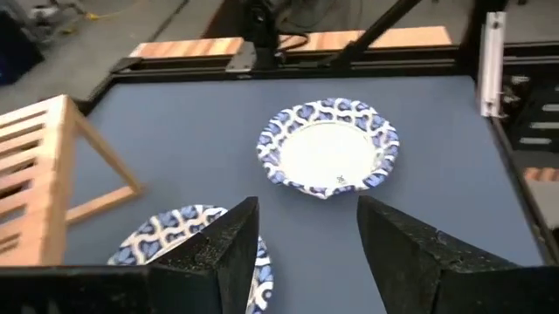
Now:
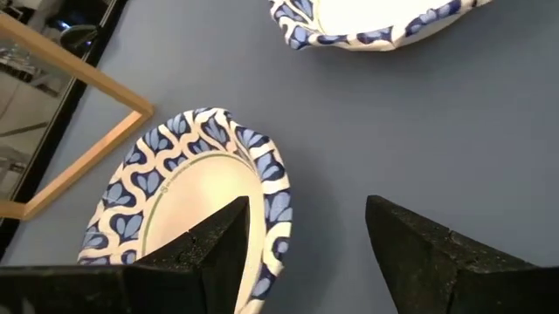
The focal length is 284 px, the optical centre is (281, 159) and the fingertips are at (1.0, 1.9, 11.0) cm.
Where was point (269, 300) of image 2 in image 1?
out of view
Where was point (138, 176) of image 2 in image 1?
[144, 243]
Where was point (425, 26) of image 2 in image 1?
[341, 193]
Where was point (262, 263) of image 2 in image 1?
[255, 304]
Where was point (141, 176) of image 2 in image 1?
[146, 244]
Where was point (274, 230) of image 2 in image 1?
[263, 285]
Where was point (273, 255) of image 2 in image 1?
[262, 298]
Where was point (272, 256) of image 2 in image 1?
[261, 299]
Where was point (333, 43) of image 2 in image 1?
[296, 187]
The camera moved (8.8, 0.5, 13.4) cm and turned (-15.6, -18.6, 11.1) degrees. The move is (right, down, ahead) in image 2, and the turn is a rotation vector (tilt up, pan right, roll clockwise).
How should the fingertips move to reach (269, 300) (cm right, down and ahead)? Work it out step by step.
Match in image 1: out of view, so can't triangulate
Depth by eye ~ 17.4 cm
Right of the camera = (x - centre x) * depth / focal length = (269 - 281) * 17.4 / 284 = -0.7 cm
Down from the camera = (y - centre y) * depth / focal length = (300 - 159) * 17.4 / 284 = 8.6 cm
Offset = (right, down, depth) - fingertips = (-0.7, 8.6, 17.4) - (1.0, 1.9, 11.0) = (-1.7, 6.7, 6.4) cm
If I closed now, would that point be between the fingertips? no
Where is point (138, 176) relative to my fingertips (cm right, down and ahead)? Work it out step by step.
Match in image 1: (144, 243)
Lens distortion: small
With the camera's turn undone = (144, 243) rotated by (15.6, 18.6, -11.1) degrees = (258, 173)
Parallax in x = 258 - 138 = 120 px
Pixels from centre = 258 - 281 = -23 px
Depth = (focal length * move right - pixels from centre * move ahead) / parallax = (284 * 8.8 - (-23) * 13.4) / 120 = (2499.2 - (-308.2)) / 120 = 2807.4 / 120 = 23.4 cm
Right of the camera = (x - centre x) * depth / focal length = (138 - 281) * 23.4 / 284 = -11.8 cm
Down from the camera = (y - centre y) * depth / focal length = (176 - 159) * 23.4 / 284 = 1.4 cm
Offset = (right, down, depth) - fingertips = (-11.8, 1.4, 23.4) - (1.0, 1.9, 11.0) = (-12.8, -0.5, 12.4) cm
If I closed now, would that point be between the fingertips? no
